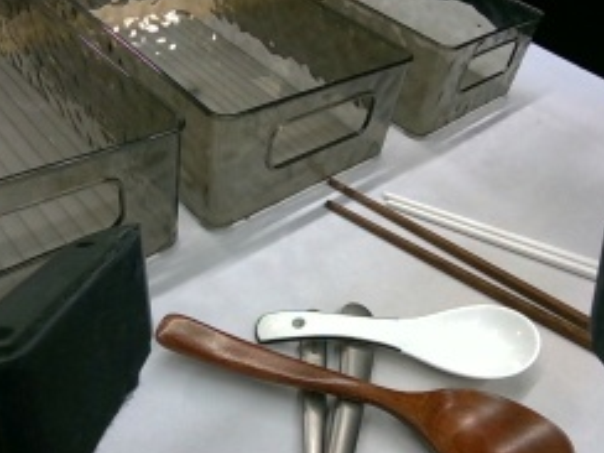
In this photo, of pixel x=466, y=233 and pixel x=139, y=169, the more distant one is pixel x=466, y=233.
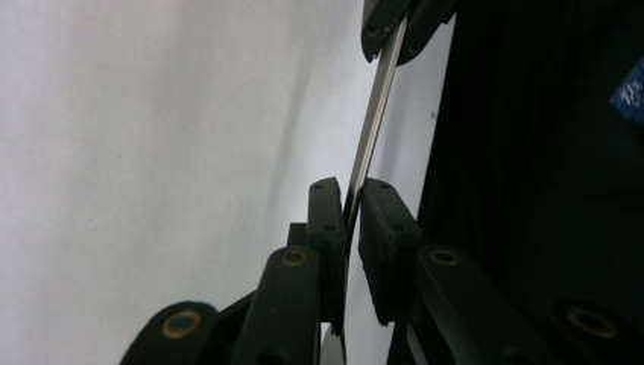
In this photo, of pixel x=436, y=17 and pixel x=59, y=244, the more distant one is pixel x=59, y=244.
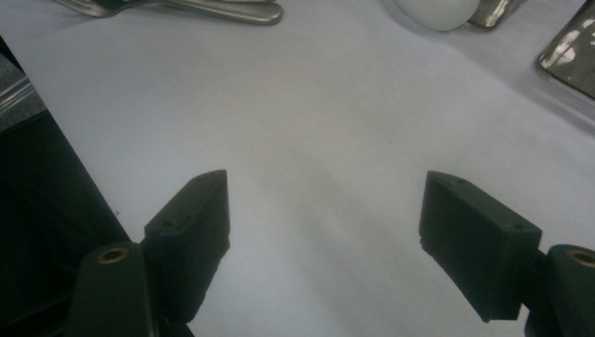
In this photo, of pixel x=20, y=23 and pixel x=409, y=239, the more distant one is pixel x=20, y=23.
